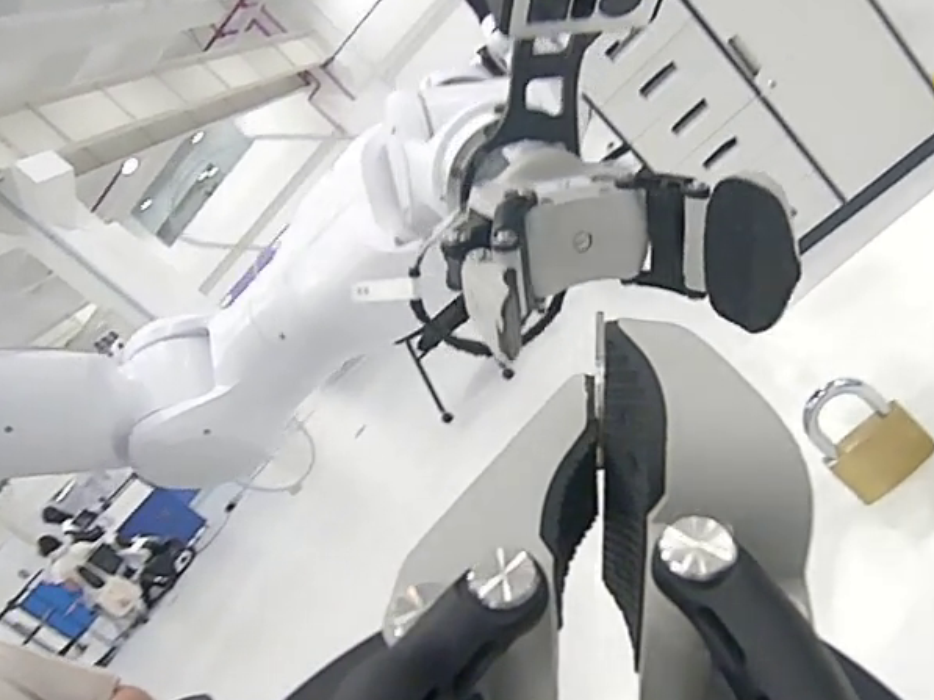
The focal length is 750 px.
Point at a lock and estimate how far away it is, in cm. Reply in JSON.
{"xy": [870, 447], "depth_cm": 35.2}
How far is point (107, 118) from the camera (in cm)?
507.3
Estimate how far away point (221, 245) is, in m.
5.998
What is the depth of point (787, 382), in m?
0.495
